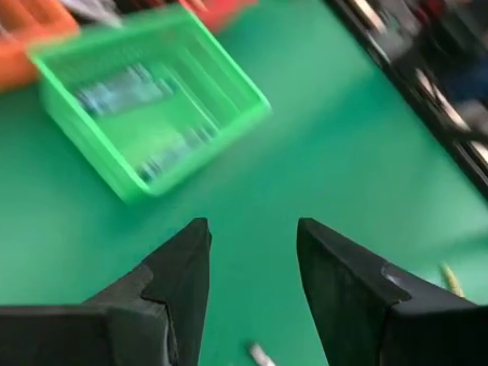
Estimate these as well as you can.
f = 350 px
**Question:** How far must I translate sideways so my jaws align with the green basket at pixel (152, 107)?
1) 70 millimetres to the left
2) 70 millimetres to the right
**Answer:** 1

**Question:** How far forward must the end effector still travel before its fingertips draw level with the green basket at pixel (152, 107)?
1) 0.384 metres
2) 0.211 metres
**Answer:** 2

